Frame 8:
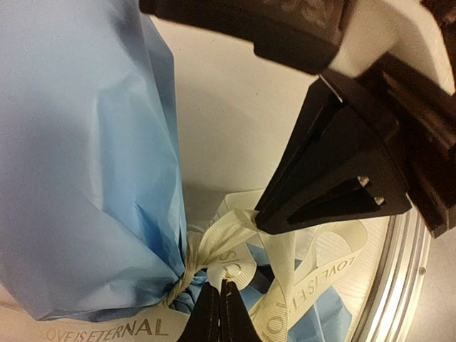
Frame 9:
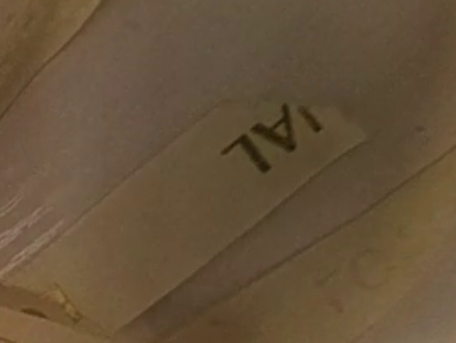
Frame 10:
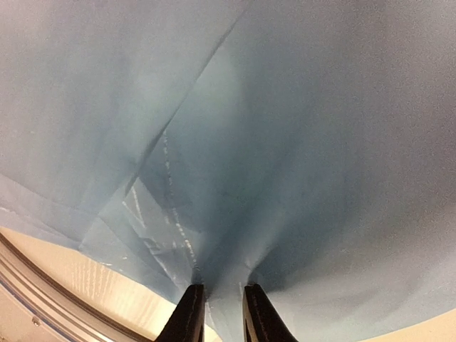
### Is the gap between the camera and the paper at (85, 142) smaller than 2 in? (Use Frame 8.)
no

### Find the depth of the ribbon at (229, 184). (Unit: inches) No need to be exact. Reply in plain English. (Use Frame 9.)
It's about 5 in away.

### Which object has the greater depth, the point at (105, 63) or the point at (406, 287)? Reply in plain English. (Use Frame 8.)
That would be the point at (406, 287).

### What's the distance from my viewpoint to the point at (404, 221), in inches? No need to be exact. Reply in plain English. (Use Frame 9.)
5 in, roughly.

